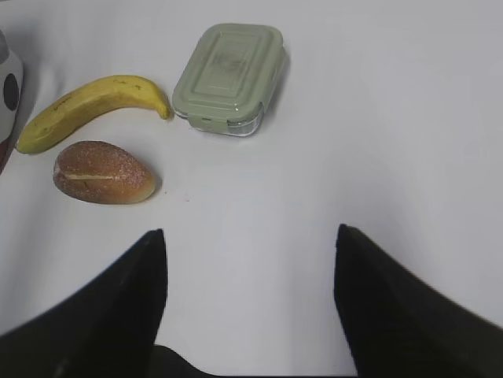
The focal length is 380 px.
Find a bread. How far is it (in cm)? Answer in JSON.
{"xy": [103, 172], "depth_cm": 38.1}
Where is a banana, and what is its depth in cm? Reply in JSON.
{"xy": [87, 106], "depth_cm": 47.5}
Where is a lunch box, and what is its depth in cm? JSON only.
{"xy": [229, 77], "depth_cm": 41.2}
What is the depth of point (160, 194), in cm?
42.2
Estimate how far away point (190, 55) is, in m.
0.526
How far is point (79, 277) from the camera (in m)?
0.388
